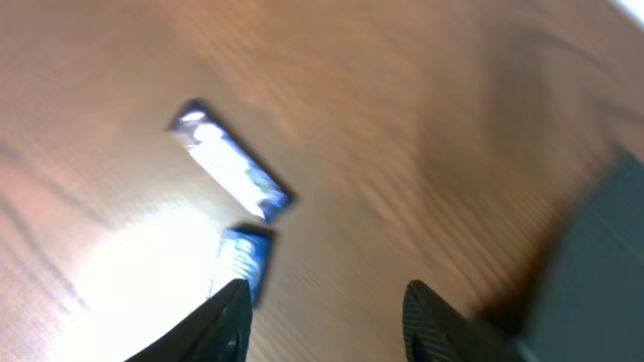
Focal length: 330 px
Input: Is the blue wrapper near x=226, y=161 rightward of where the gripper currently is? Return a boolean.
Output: false
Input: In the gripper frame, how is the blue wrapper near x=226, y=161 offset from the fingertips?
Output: left by 95 millimeters, down by 50 millimeters and forward by 222 millimeters
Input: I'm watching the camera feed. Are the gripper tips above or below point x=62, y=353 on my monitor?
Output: above
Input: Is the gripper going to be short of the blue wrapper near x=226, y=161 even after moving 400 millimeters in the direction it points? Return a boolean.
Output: false
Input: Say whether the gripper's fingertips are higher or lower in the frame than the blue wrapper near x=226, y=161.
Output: lower
